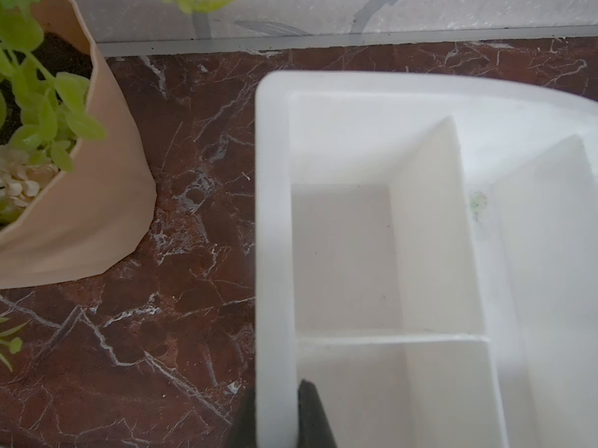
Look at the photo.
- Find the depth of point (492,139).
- ~134mm.
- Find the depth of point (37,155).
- ~150mm.
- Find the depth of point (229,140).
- ~375mm.
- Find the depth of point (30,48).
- ~112mm.
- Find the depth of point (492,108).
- ~118mm.
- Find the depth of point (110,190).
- ~220mm.
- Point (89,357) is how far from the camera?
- ~309mm.
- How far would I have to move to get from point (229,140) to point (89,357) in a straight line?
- ~252mm.
